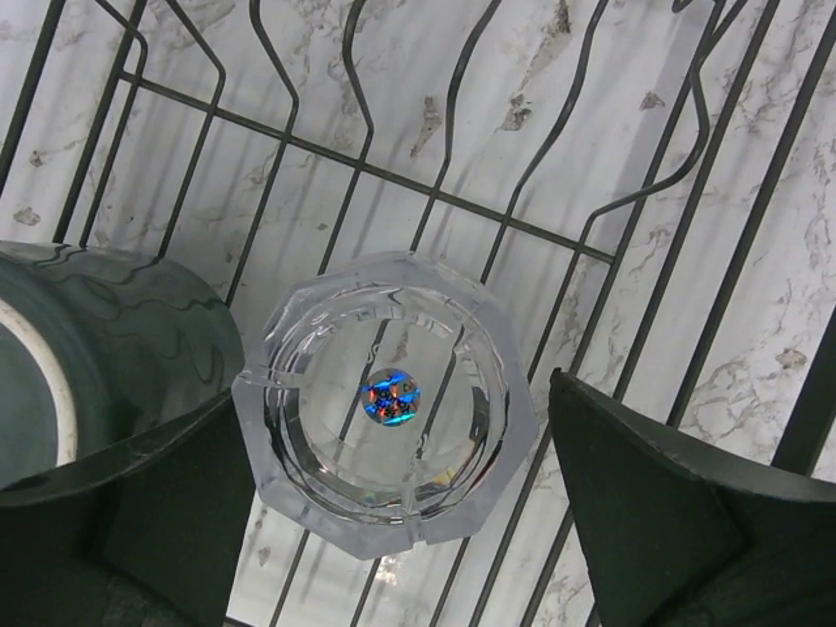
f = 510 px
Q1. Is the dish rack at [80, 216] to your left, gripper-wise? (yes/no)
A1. Yes

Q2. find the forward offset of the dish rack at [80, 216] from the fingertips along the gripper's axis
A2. Approximately 3.7 in

